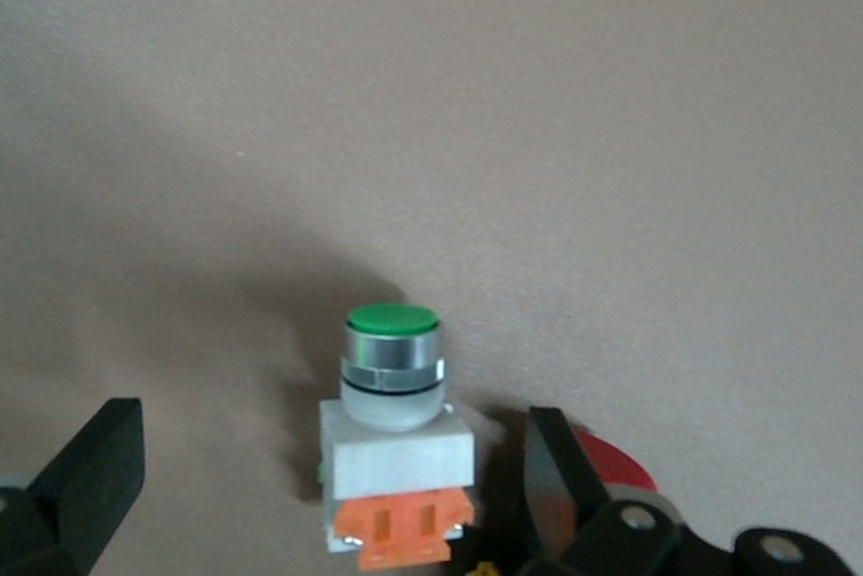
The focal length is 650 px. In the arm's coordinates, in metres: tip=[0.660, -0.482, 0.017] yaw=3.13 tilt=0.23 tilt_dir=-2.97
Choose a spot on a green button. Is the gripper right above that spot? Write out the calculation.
Green button: at (389, 317)
Going straight down, the gripper lands at: (336, 444)
Gap right in the picture ≈ 0.014 m
Gap up in the picture ≈ 0.031 m
Picture right, in the arm's axes = (cos(yaw), sin(yaw)) = (cos(3.13), sin(3.13)) = (-1.000, 0.012)
Picture up, in the arm's axes = (-sin(yaw), cos(yaw)) = (-0.012, -1.000)
Move = gap right * picture right + gap up * picture up = 0.014 * (-1.000, 0.012) + 0.031 * (-0.012, -1.000) = (-0.014, -0.031) m
Goal = tip + move = (0.660, -0.482) + (-0.014, -0.031) = (0.646, -0.513) m
Distance to move = sqrt((-0.014)^2 + (-0.031)^2) = 0.034 m
Lined up (within 0.02 m)? 0.034 >= 0.02, so no
